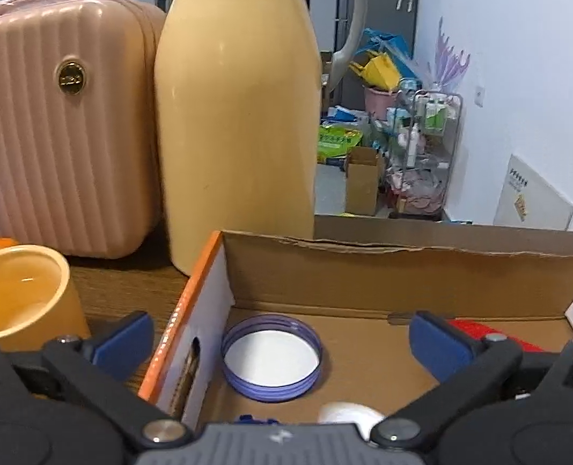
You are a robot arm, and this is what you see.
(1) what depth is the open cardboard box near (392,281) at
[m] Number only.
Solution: 0.296
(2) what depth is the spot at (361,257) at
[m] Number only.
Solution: 0.289
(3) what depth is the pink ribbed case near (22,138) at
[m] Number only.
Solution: 0.281
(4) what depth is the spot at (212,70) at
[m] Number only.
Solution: 0.264
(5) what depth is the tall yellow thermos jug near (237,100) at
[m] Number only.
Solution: 0.275
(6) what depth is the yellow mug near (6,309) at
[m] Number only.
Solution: 0.237
